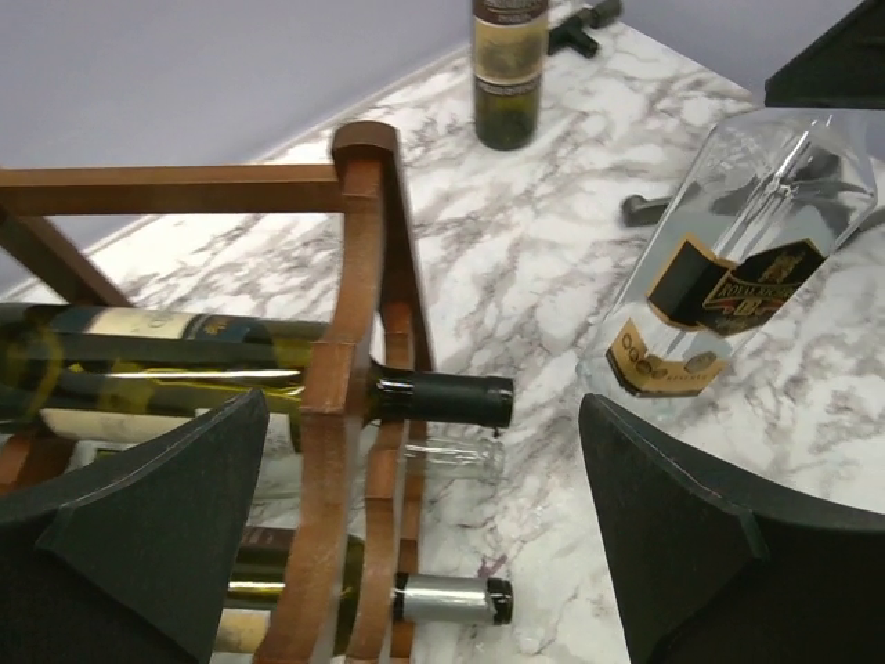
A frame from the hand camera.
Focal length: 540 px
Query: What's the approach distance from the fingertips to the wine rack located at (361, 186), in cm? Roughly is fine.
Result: 11 centimeters
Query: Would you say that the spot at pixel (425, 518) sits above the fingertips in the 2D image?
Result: Nope
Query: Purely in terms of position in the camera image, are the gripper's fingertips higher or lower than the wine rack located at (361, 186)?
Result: Lower
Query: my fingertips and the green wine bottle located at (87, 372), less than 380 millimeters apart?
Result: Yep
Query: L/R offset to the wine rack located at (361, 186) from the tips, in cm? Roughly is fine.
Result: 3 centimeters left
